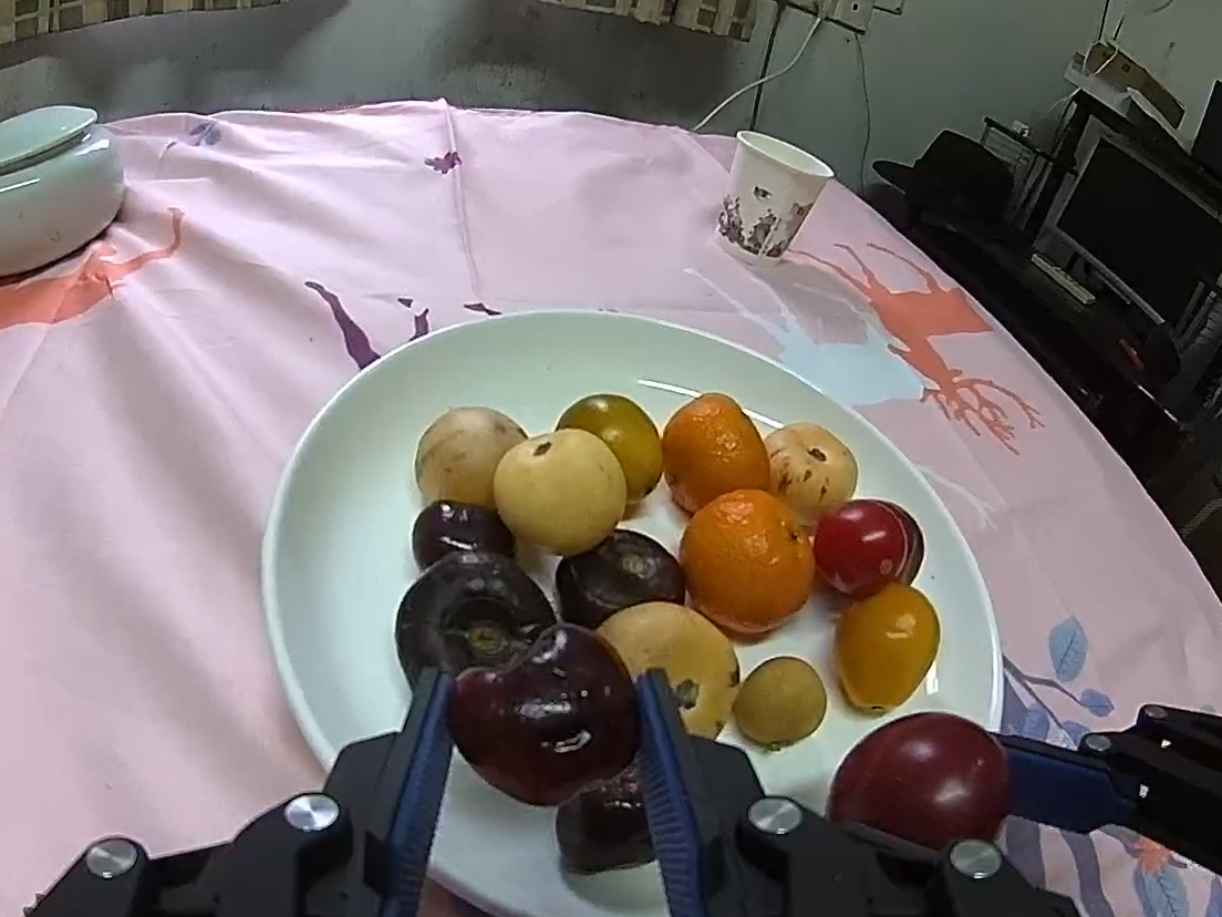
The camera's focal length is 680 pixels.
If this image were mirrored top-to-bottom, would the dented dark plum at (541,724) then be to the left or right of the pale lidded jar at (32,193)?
Right.

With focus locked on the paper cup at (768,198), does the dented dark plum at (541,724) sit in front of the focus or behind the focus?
In front of the focus.

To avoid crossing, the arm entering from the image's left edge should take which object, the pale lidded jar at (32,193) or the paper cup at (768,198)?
The pale lidded jar.

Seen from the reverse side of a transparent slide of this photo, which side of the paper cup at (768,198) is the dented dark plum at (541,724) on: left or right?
Right.

